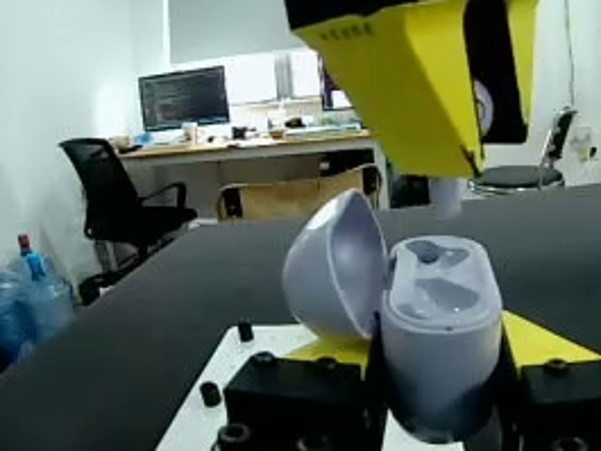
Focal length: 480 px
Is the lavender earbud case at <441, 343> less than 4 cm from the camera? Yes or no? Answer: No
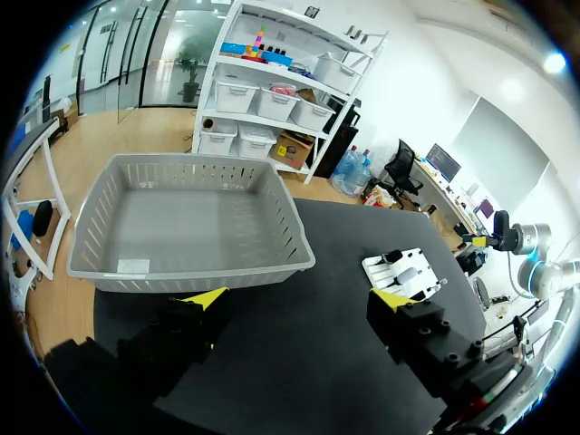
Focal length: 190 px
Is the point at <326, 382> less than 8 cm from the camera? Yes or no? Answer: No
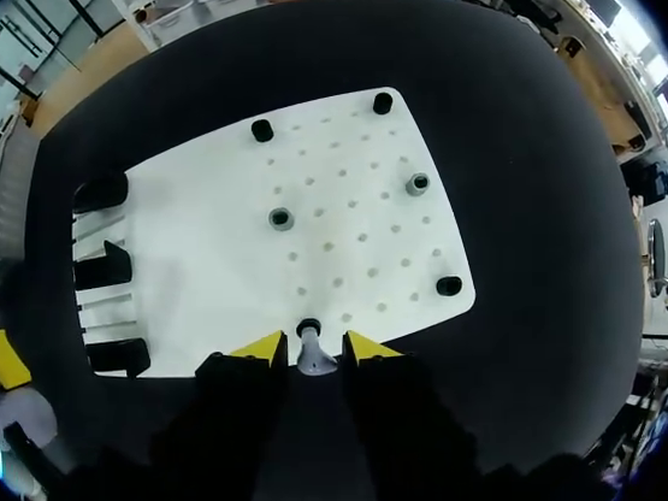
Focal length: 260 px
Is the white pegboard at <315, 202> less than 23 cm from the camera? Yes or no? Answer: Yes
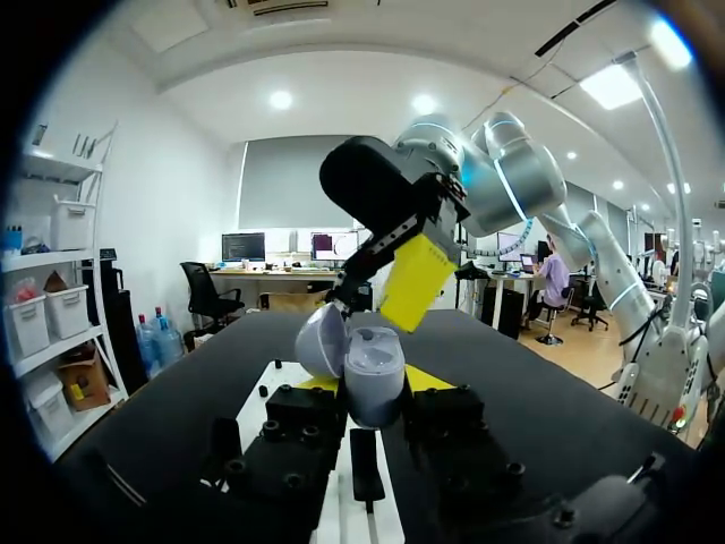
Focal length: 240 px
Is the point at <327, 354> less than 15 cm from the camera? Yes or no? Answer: Yes
